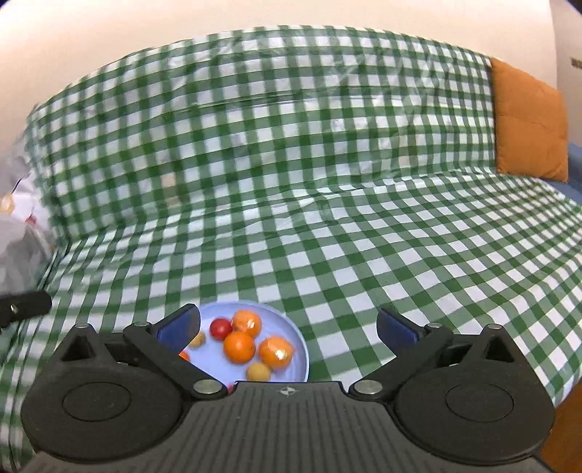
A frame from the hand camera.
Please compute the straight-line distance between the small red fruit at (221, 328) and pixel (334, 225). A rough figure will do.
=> 30 cm.
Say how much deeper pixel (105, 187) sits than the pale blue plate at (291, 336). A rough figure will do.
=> 25 cm.
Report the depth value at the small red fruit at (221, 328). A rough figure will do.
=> 32 cm.
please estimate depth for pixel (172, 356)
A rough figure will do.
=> 7 cm.
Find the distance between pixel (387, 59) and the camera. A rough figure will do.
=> 57 cm.
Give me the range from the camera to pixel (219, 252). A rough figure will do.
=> 49 cm.
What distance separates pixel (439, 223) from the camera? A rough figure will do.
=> 51 cm.
